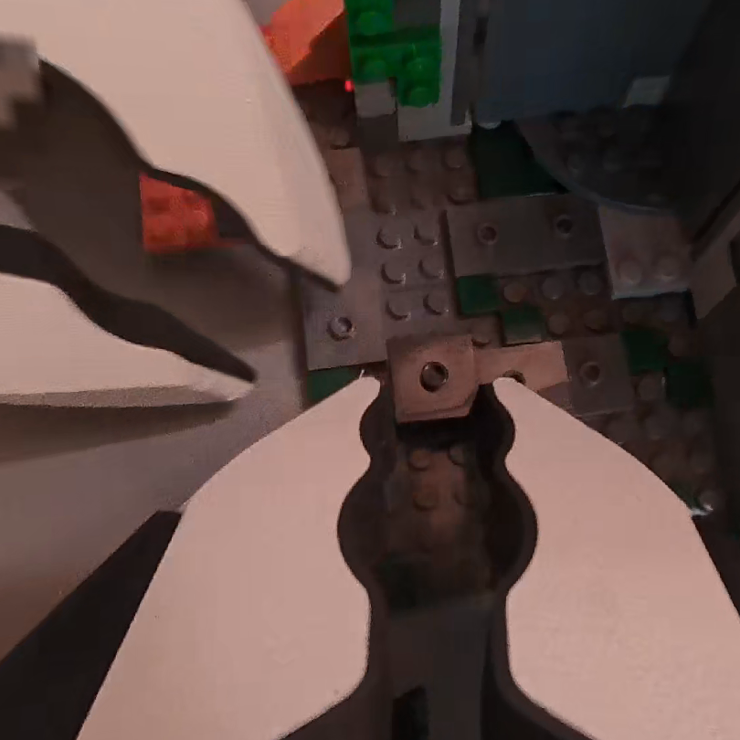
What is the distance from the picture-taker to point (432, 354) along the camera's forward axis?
13.6 centimetres

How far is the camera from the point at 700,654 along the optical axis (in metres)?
0.070

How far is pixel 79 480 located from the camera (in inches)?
6.10

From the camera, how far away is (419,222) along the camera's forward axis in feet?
0.512

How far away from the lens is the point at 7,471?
15.6 centimetres

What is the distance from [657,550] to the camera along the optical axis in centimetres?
8.4
